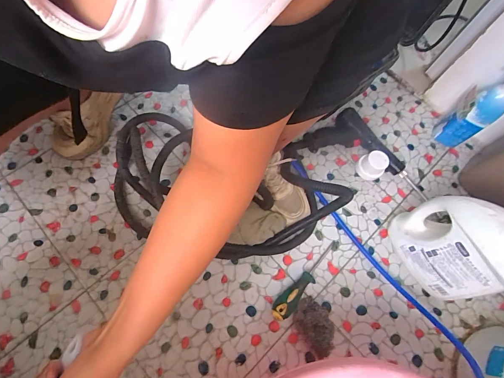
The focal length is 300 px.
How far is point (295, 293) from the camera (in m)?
0.52
